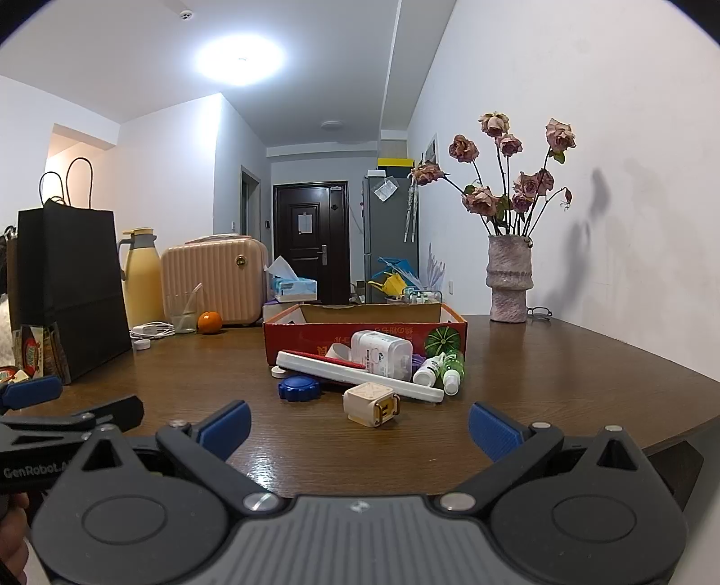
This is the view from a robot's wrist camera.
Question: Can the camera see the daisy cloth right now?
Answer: No

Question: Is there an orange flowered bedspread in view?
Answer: No

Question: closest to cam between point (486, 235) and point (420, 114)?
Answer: point (486, 235)

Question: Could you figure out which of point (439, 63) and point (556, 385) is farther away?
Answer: point (439, 63)

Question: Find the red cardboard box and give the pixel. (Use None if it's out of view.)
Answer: (293, 333)

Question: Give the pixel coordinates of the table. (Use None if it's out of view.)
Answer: (562, 360)

